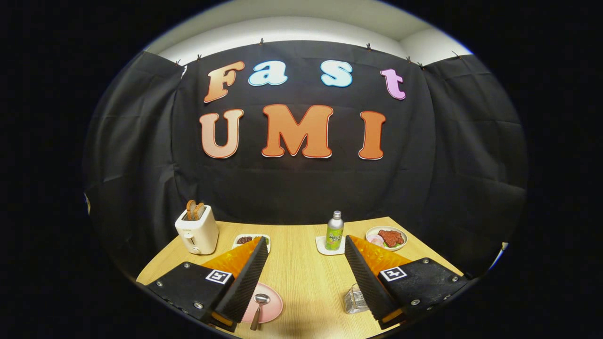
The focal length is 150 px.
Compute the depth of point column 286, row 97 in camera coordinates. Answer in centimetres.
72.2
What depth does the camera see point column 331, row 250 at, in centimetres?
52.3
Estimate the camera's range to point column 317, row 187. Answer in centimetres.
80.8
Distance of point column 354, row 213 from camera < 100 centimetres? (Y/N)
Y
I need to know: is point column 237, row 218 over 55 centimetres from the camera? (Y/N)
Y
